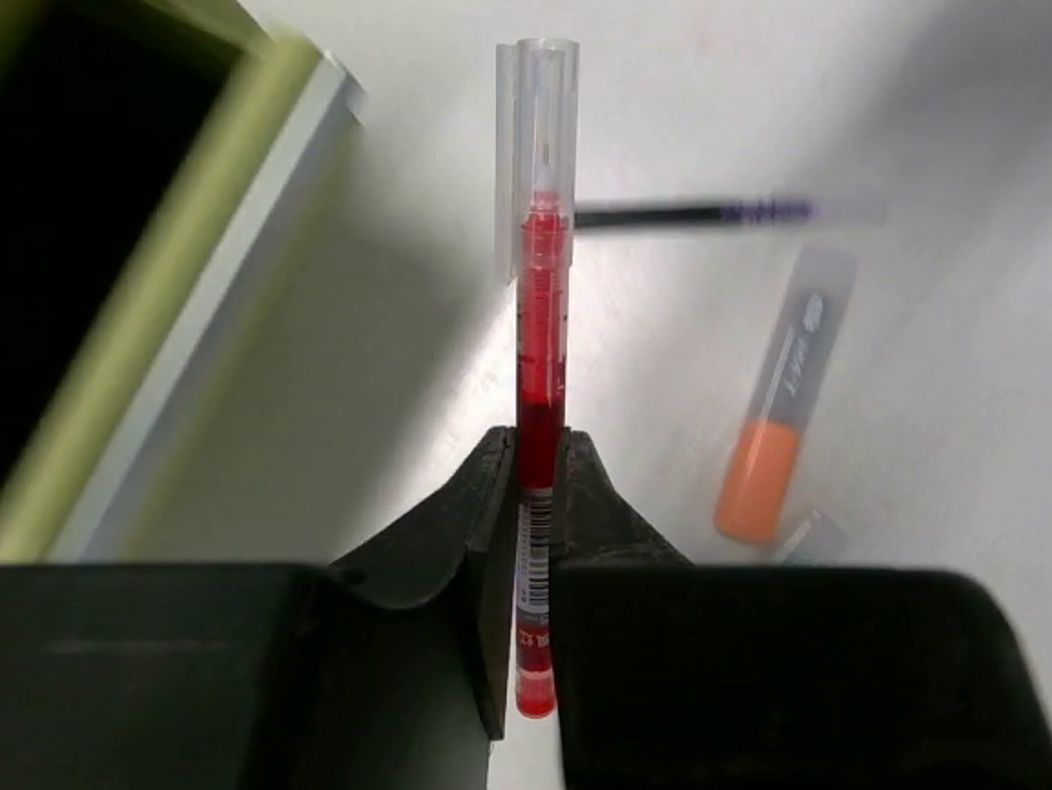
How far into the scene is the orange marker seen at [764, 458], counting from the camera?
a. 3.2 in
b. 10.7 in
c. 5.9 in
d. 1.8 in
b
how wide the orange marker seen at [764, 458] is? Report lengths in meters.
0.022 m
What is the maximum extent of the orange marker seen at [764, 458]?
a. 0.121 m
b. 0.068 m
a
